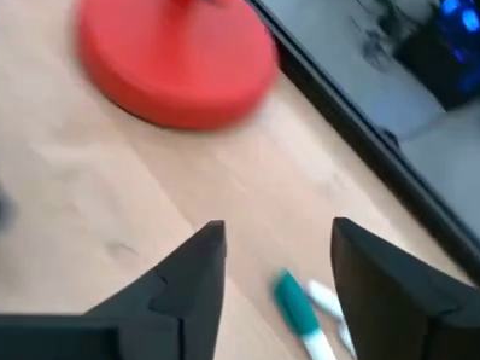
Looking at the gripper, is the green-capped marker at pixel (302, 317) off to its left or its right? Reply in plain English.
Pretty sure it's right.
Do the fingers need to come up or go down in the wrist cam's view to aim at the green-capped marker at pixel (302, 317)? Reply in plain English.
It has to go down to point at the green-capped marker at pixel (302, 317).
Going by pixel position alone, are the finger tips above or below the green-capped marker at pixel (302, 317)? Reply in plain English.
The finger tips appear above the green-capped marker at pixel (302, 317) in the camera image.
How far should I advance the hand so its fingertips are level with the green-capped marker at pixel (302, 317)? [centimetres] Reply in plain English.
Around 8 cm forward.
